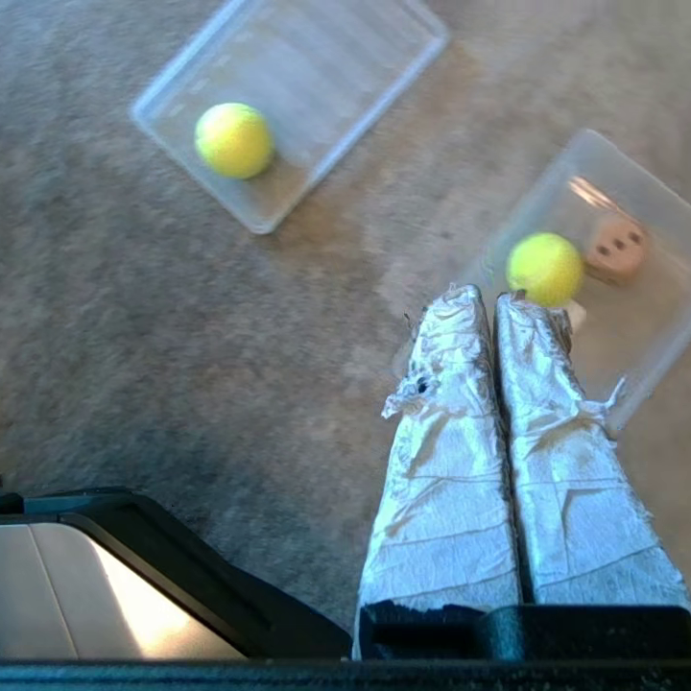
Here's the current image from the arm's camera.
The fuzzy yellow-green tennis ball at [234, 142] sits 53.5 centimeters from the camera.
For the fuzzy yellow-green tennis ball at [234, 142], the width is 6.6 centimeters.
